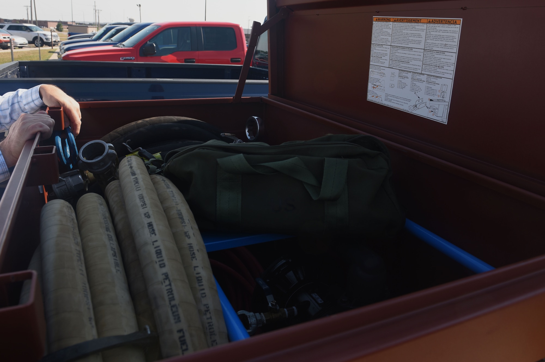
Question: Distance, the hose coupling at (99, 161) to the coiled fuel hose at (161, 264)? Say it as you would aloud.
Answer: Sixty-one centimetres.

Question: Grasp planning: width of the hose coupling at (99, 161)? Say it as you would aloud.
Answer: Thirteen centimetres.

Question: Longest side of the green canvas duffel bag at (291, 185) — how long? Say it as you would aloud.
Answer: Sixty-nine centimetres.

